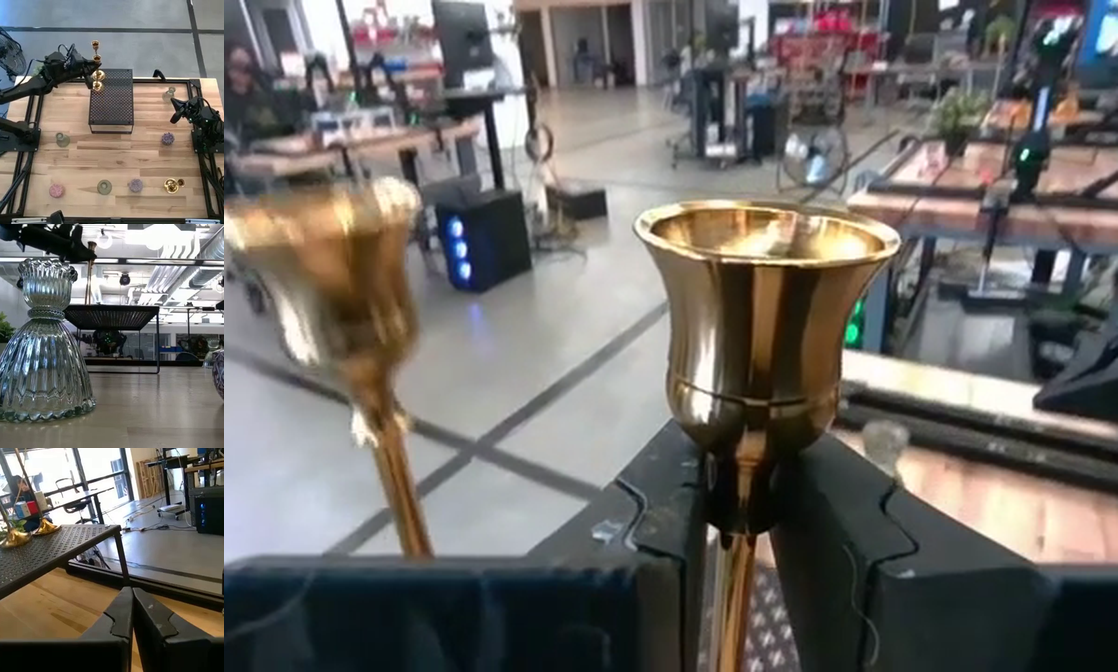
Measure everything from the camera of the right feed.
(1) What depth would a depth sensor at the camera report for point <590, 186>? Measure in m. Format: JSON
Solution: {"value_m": 5.20}
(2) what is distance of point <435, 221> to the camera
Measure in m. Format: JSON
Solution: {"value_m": 3.57}
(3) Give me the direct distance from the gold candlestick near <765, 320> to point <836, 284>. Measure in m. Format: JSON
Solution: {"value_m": 0.01}
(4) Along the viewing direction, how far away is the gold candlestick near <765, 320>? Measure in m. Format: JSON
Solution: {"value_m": 0.08}
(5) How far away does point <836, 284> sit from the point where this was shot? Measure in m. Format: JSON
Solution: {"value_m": 0.08}
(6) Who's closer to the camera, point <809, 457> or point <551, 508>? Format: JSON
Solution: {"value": "point <809, 457>"}
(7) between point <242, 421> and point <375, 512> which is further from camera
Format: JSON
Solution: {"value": "point <242, 421>"}
